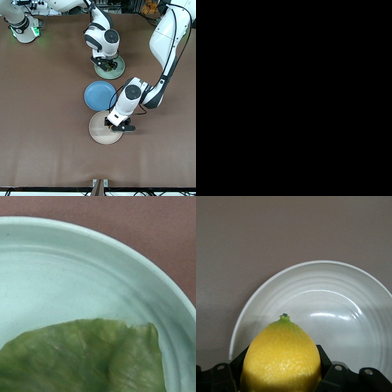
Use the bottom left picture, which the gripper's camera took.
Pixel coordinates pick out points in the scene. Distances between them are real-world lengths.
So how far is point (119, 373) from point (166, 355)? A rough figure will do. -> 29 millimetres
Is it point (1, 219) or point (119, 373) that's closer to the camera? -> point (1, 219)
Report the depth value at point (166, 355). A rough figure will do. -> 163 millimetres
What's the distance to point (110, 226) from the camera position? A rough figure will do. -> 154 millimetres
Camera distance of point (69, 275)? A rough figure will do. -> 150 millimetres
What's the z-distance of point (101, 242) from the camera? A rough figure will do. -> 133 millimetres
